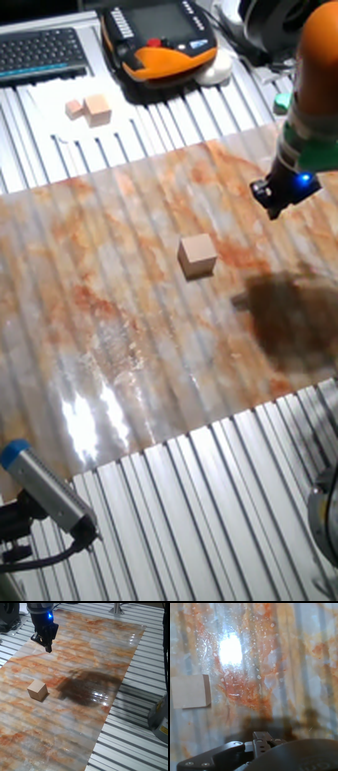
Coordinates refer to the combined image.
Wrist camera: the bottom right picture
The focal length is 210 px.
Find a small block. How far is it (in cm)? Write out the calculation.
Pixel: (190, 692)
Edge pixels: (189, 675), (192, 707)
Size in pixels = √((192 − 189)² + (707 − 675)²) = 32 px
Real size ≈ 5.6 cm
Depth = focal length × real size ÷ size in pixels = 210 × 5.6 ÷ 32 = 36.8 cm
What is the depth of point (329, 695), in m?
0.417
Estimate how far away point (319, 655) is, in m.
0.415
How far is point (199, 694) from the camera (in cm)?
36.9
